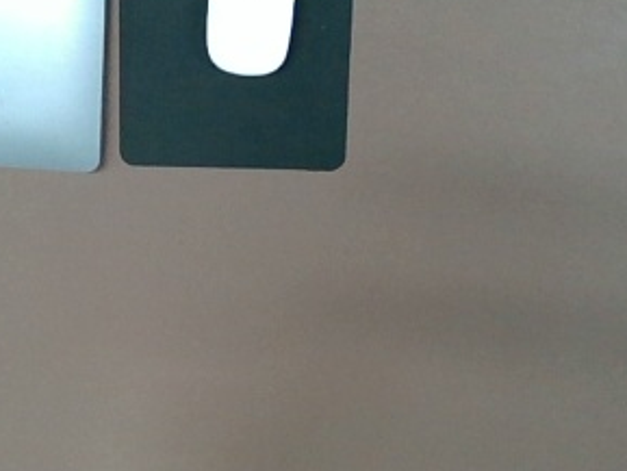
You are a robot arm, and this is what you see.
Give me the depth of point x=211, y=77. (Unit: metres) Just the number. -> 0.594
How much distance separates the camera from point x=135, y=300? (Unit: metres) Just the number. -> 0.628
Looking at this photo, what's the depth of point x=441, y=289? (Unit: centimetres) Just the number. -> 64.2
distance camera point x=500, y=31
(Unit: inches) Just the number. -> 23.7
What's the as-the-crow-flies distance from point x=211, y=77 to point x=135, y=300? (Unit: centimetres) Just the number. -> 17.7
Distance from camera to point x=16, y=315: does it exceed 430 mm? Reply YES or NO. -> YES
